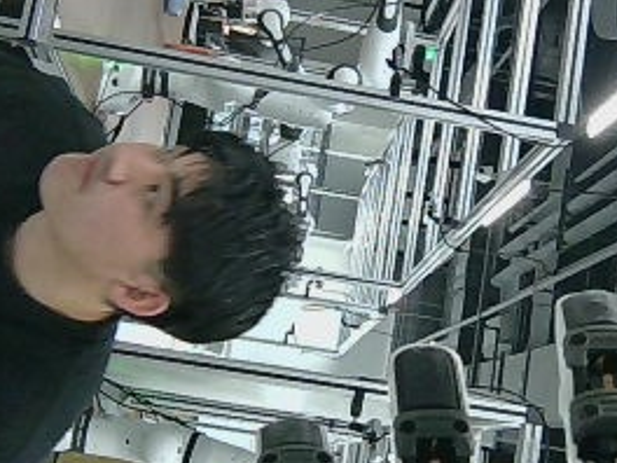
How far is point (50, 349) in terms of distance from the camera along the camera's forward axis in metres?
1.346

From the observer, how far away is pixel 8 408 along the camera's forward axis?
133.0cm

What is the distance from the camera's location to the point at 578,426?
0.218 meters

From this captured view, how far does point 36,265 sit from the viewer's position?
1.306m

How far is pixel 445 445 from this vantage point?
251mm

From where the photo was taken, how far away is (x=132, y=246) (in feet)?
4.024

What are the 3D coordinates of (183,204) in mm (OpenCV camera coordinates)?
(-137, -29, 1207)

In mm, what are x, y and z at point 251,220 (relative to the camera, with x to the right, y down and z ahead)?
(-63, -11, 1209)

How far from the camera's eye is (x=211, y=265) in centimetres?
120.5

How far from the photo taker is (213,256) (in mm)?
1203

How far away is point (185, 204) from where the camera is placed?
3.959 feet
